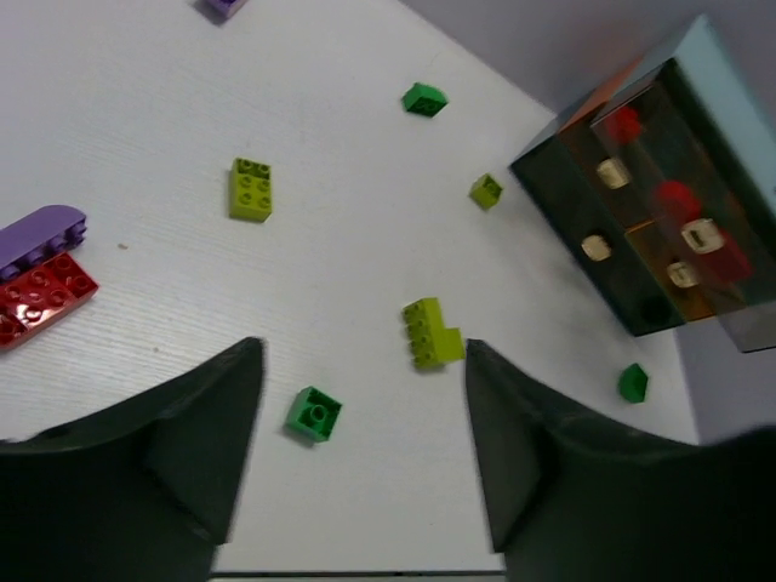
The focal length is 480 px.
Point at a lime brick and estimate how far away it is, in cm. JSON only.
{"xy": [251, 178], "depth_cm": 40.5}
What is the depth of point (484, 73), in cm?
73.7
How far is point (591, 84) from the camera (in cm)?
77.5
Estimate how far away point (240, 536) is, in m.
0.33
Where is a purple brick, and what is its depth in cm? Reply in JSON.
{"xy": [50, 230], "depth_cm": 29.4}
